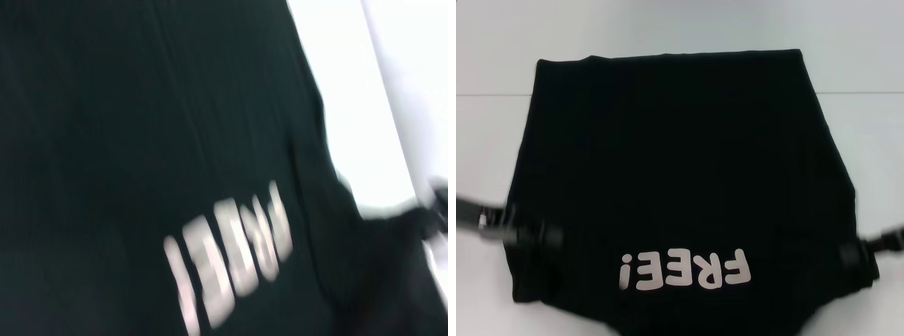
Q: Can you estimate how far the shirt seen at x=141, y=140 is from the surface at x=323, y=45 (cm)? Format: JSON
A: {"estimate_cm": 43.2}
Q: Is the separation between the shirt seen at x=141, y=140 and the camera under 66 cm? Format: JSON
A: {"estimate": true}
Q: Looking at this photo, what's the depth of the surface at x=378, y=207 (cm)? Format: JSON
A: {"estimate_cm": 64.9}
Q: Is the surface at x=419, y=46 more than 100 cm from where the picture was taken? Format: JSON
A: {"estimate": false}
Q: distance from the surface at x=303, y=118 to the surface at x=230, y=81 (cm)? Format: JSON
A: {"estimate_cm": 14.2}
